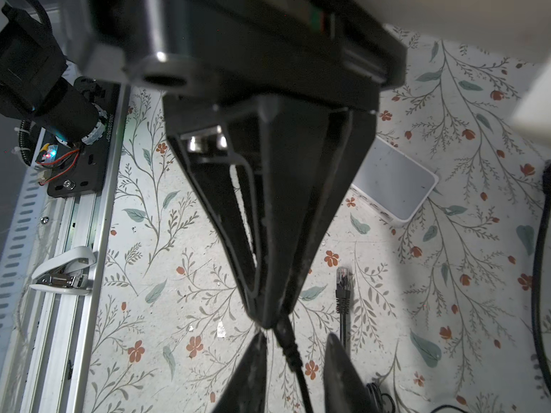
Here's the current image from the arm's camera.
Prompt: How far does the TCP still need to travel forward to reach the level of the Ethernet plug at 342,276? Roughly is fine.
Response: 14 cm

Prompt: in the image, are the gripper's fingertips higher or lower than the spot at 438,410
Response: Higher

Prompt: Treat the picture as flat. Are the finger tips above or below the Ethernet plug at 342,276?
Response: Below

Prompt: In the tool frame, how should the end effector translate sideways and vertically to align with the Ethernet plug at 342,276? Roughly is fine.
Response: Right: 5 cm, then down: 9 cm

